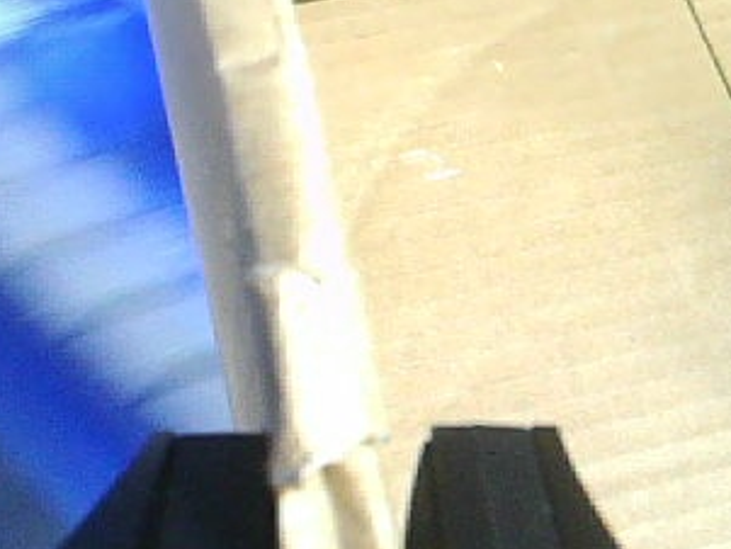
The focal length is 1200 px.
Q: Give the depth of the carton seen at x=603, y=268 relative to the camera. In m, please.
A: 0.322 m, roughly.
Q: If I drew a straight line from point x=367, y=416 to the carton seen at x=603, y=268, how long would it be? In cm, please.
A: Somewhere around 23.9 cm.
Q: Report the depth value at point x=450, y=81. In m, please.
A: I'd estimate 0.337 m.
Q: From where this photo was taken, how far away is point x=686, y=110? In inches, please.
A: Estimated at 13.5 in.
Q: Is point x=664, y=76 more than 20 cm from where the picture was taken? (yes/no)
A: Yes.
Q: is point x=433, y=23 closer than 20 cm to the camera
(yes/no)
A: No.
